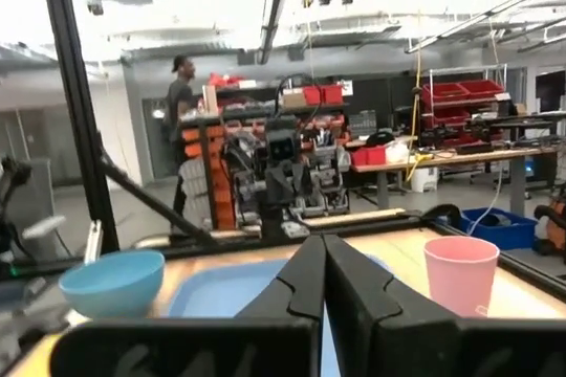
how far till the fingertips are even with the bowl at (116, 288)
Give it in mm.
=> about 290 mm
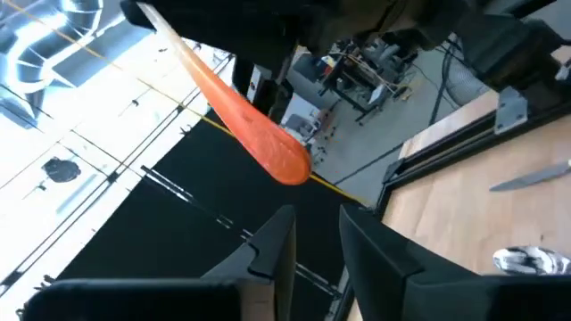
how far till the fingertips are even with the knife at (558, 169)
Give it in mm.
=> about 243 mm
